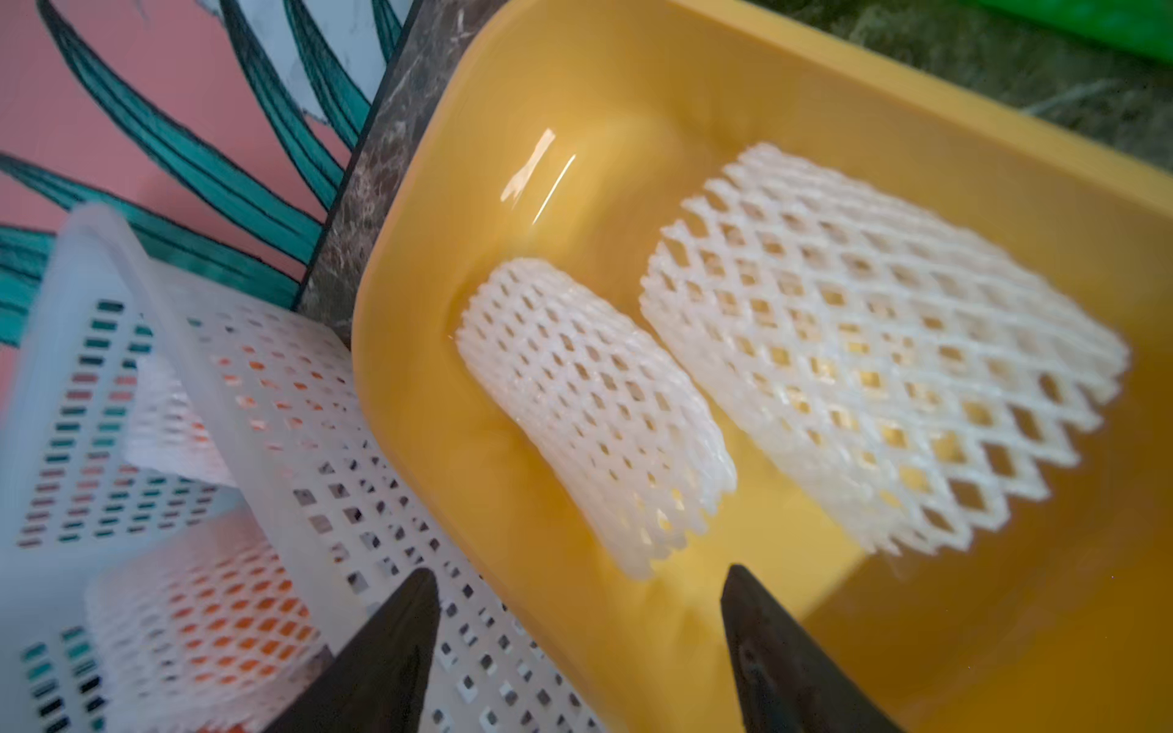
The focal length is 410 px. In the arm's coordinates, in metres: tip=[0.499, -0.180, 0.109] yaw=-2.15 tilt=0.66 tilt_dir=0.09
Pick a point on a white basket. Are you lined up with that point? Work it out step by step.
White basket: pixel (263, 364)
Where the gripper would land if lowered straight down: (631, 528)
Error right in the image: about -0.149 m
Error up in the image: about 0.050 m
Image right, in the arm's axes = (cos(yaw), sin(yaw)) = (cos(-2.15), sin(-2.15)) = (-0.547, -0.837)
Image up, in the arm's axes = (-sin(yaw), cos(yaw)) = (0.837, -0.547)
Move = error right * image right + error up * image up = -0.149 * (-0.547, -0.837) + 0.050 * (0.837, -0.547) = (0.123, 0.097) m
New position = tip + move = (0.499, -0.180) + (0.123, 0.097) = (0.622, -0.083) m
Length of the move = sqrt(0.123^2 + 0.097^2) = 0.157 m
Lined up (within 0.02 m)? 0.157 >= 0.02, so no
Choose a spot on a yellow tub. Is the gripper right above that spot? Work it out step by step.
Yellow tub: pixel (1016, 634)
Where the gripper would land if lowered straight down: (631, 528)
Error right in the image: about 0.106 m
Error up in the image: about -0.027 m
Image right, in the arm's axes = (cos(yaw), sin(yaw)) = (cos(-2.15), sin(-2.15)) = (-0.547, -0.837)
Image up, in the arm's axes = (-sin(yaw), cos(yaw)) = (0.837, -0.547)
Move = error right * image right + error up * image up = 0.106 * (-0.547, -0.837) + (-0.027) * (0.837, -0.547) = (-0.081, -0.074) m
New position = tip + move = (0.499, -0.180) + (-0.081, -0.074) = (0.418, -0.254) m
Length of the move = sqrt((-0.081)^2 + (-0.074)^2) = 0.110 m
Lined up (within 0.02 m)? 0.110 >= 0.02, so no
